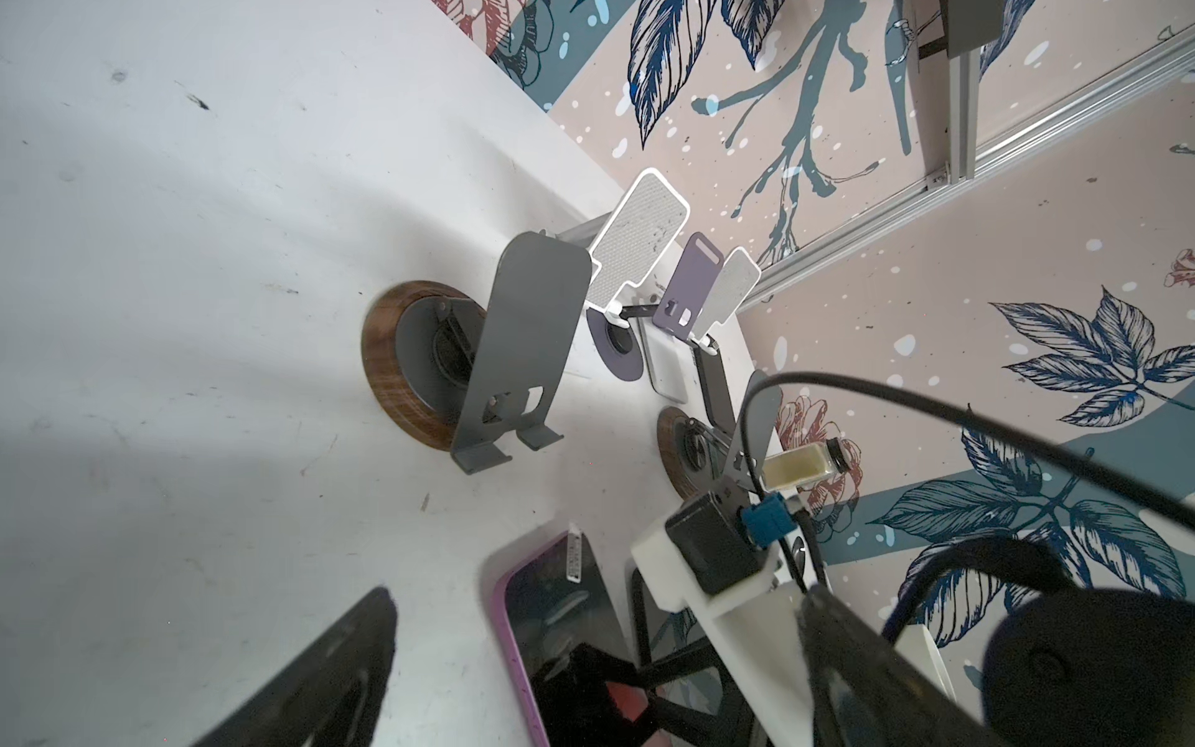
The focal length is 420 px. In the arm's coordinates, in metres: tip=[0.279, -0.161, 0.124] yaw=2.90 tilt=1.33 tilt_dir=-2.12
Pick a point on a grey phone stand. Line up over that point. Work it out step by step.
Grey phone stand: pixel (518, 336)
Spot straight below the gripper: (353, 658)
Offset right in the image: about 0.002 m
Offset up in the image: about 0.113 m
Image right, in the arm's axes = (cos(yaw), sin(yaw)) = (cos(2.90), sin(2.90)) = (-0.971, 0.239)
Image up, in the arm's axes = (-sin(yaw), cos(yaw)) = (-0.239, -0.971)
Move = offset right * image right + offset up * image up = 0.002 * (-0.971, 0.239) + 0.113 * (-0.239, -0.971) = (-0.029, -0.109) m
Target = tip + move = (0.279, -0.161) + (-0.029, -0.109) = (0.250, -0.270) m
Distance to move = sqrt((-0.029)^2 + (-0.109)^2) = 0.113 m
Lined up to begin with (within 0.02 m)? 0.113 >= 0.02, so no
